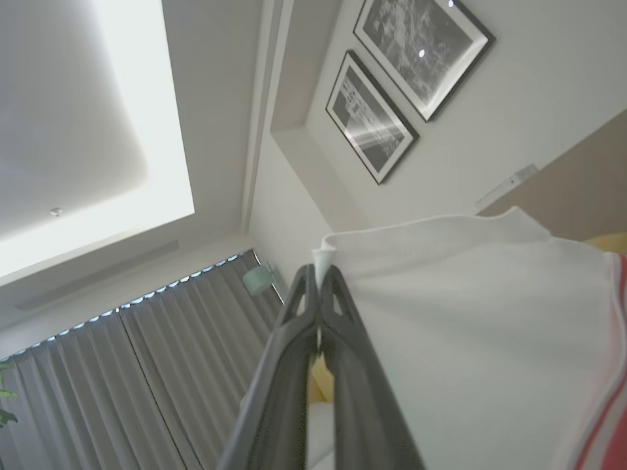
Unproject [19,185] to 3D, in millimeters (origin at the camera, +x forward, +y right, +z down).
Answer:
(1912, -1800, -309)

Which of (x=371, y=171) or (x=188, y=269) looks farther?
(x=188, y=269)

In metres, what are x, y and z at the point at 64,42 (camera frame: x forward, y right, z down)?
(1.432, -1.129, -0.880)

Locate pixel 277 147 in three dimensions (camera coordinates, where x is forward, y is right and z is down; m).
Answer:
(2.171, -0.244, -0.587)

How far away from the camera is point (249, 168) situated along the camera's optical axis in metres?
2.678

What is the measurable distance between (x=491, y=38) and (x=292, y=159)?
1291 millimetres

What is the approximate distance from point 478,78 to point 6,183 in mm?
2544

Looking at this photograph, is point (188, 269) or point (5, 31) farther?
point (188, 269)

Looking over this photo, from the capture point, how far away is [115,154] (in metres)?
2.125

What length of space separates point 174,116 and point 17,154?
875 millimetres

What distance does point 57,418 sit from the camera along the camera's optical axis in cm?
263.1

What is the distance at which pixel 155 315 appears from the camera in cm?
319.7

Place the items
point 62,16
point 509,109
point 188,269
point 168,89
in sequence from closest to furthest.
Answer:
point 509,109 → point 62,16 → point 168,89 → point 188,269

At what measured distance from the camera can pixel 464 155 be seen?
1.349 metres

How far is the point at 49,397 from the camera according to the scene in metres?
2.686

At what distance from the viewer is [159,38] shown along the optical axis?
155.9 centimetres

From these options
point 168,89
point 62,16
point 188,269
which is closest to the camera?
point 62,16

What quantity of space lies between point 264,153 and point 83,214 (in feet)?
4.835

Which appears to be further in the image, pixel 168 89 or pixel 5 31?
pixel 168 89

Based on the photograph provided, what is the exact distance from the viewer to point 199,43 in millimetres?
1651

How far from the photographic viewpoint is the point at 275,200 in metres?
2.565

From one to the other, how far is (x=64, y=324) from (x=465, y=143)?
141.41 inches

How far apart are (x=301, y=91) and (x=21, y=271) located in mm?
2468
